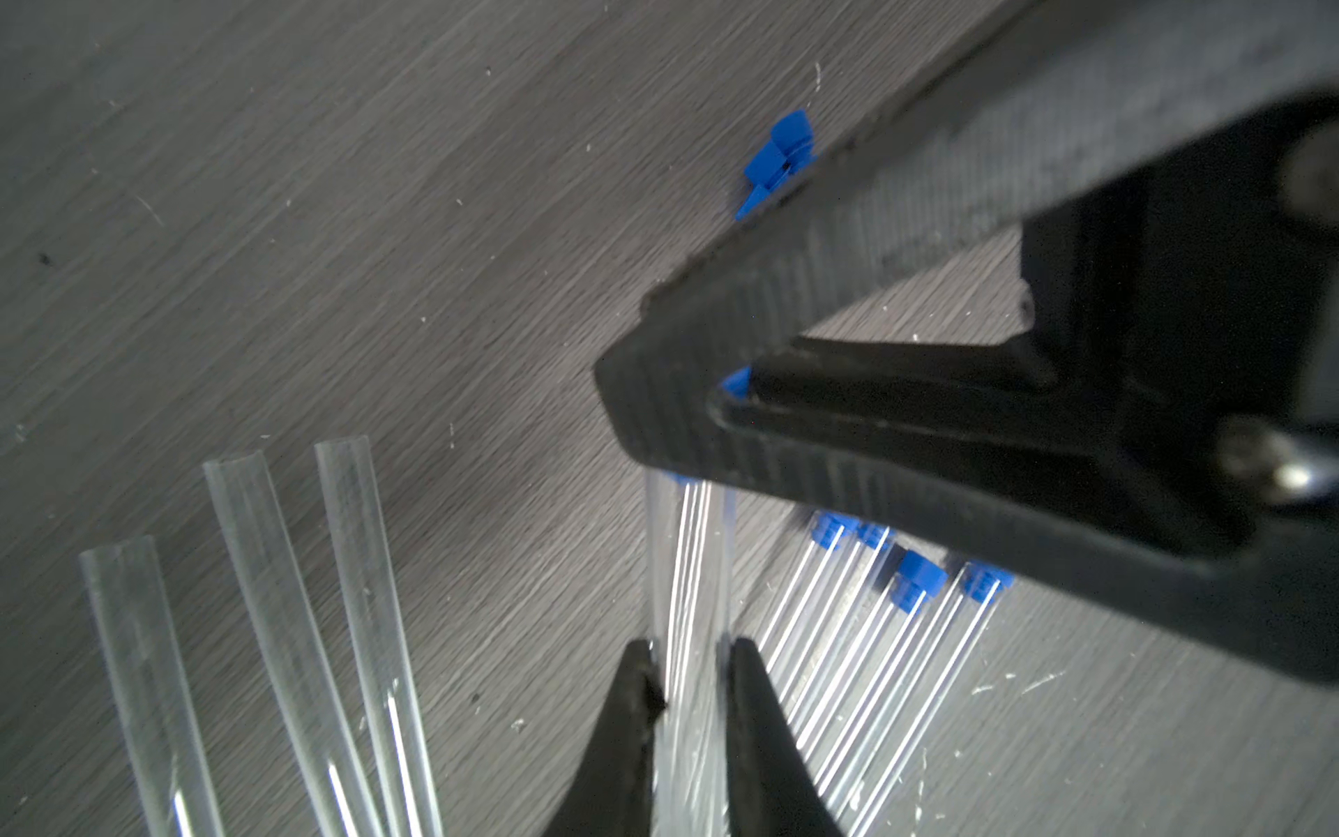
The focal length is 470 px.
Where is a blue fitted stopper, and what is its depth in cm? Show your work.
Position in the image: (918, 577)
Endpoints: (900, 608), (930, 560)
Apparent span = √((930 - 900)² + (608 - 560)²) = 57 px
Real span ≈ 2.1 cm
Depth = focal length × real span / apparent span = 470 × 2.1 / 57 = 17.3 cm
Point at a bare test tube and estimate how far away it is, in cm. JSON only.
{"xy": [248, 513], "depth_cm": 16.4}
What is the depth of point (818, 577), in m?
0.186
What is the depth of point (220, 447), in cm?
16.6
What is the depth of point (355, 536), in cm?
16.7
